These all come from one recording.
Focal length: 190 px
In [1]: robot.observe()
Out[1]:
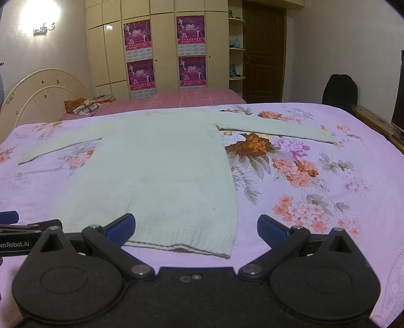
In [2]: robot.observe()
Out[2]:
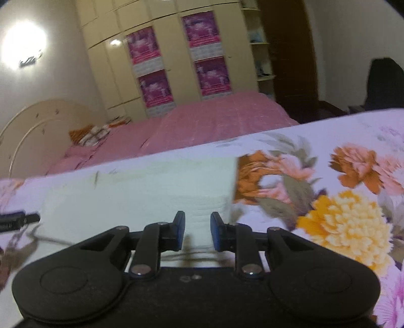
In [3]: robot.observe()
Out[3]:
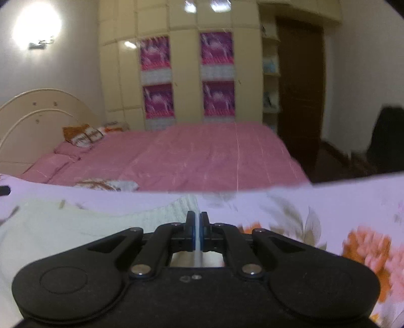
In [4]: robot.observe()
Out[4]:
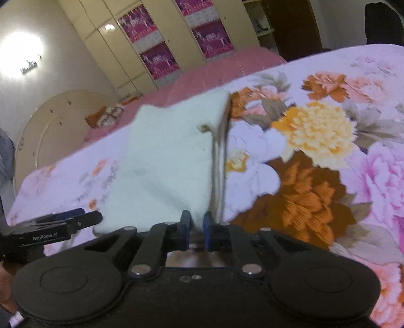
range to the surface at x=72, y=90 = 152 cm.
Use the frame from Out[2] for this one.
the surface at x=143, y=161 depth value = 35 cm.
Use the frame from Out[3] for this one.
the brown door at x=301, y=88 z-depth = 221 cm.
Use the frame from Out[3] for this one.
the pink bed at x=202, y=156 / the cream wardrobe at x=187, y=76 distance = 134 cm.
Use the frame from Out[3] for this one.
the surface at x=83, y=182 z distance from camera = 91 cm.
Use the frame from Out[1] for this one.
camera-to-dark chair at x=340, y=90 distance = 155 cm.
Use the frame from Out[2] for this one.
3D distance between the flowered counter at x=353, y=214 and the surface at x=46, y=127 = 187 cm.
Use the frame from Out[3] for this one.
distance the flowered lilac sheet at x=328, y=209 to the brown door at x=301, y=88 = 267 cm.
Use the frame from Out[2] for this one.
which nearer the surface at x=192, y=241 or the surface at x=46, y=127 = The surface at x=192, y=241.
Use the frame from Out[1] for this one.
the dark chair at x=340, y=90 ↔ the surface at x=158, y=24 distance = 237 cm.
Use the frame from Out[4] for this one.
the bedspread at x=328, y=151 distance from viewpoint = 16 cm.
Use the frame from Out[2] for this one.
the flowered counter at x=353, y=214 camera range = 14 cm.
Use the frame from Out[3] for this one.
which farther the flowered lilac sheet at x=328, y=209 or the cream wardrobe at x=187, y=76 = The cream wardrobe.
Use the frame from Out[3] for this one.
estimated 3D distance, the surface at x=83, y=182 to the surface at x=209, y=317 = 108 cm.
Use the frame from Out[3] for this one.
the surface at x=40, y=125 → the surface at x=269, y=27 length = 280 cm.
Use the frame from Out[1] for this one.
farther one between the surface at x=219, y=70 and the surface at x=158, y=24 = The surface at x=219, y=70.
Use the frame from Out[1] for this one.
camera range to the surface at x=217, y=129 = 53 cm.
